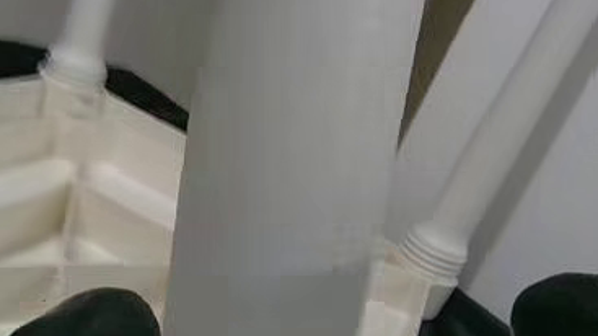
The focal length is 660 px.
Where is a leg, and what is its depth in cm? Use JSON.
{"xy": [281, 268], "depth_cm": 9.8}
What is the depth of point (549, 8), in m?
0.422
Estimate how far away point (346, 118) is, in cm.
9.7
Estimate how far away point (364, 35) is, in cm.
9.8
